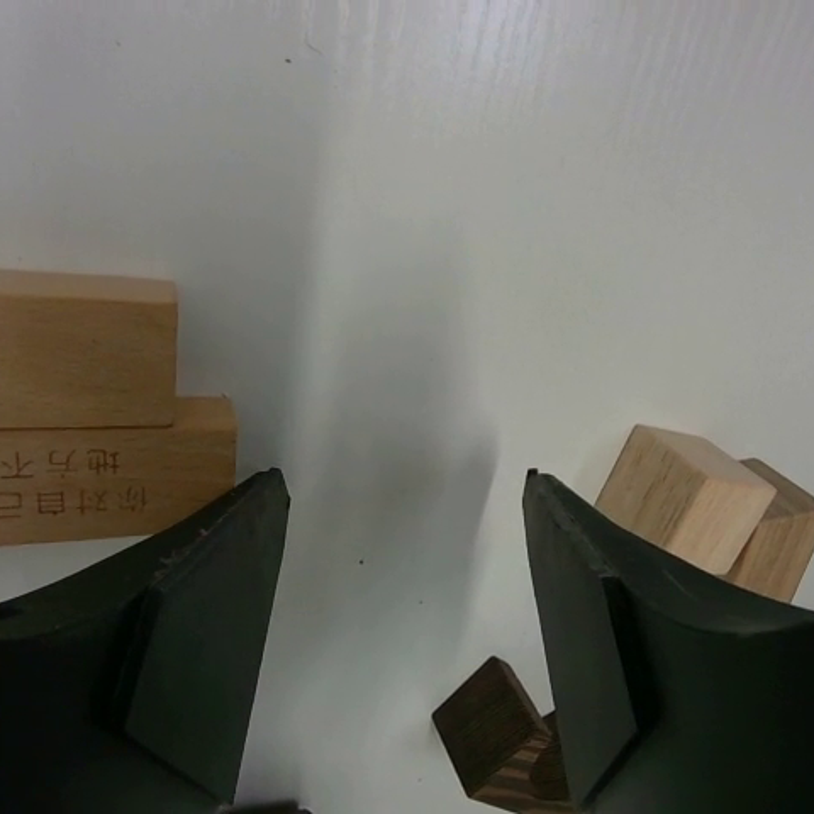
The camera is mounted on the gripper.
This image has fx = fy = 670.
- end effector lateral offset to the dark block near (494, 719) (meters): 0.025 to the right
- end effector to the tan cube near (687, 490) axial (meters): 0.011
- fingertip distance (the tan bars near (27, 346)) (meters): 0.078
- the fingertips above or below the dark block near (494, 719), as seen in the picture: above
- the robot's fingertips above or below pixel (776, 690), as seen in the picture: above
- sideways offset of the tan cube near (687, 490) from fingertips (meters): 0.073 to the right
